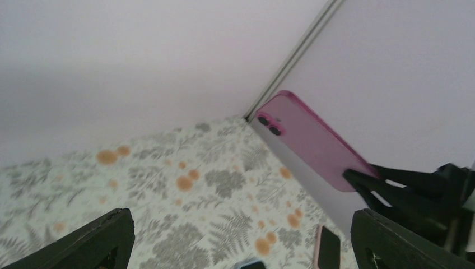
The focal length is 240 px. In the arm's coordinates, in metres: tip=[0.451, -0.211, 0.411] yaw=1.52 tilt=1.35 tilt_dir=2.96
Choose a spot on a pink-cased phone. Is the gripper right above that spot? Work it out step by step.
Pink-cased phone: pixel (307, 135)
Where the gripper would land: below the image
Offset right in the image: about 0.095 m
Offset up in the image: about 0.140 m
Image right, in the arm's axes = (cos(yaw), sin(yaw)) = (cos(1.52), sin(1.52)) = (0.051, 0.999)
Image up, in the arm's axes = (-sin(yaw), cos(yaw)) = (-0.999, 0.051)
Move = offset right * image right + offset up * image up = 0.095 * (0.051, 0.999) + 0.140 * (-0.999, 0.051) = (-0.135, 0.102) m
New position = tip + move = (0.451, -0.211) + (-0.135, 0.102) = (0.316, -0.109) m
Length of the move = sqrt((-0.135)^2 + 0.102^2) = 0.169 m
Lined up (within 0.02 m)? 0.169 >= 0.02, so no
